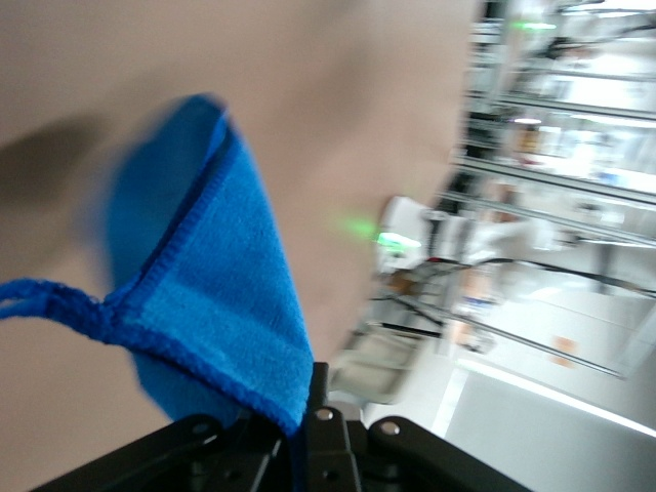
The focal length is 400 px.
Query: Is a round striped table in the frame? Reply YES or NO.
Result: NO
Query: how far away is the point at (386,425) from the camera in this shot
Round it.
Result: The point at (386,425) sits about 11 cm away.
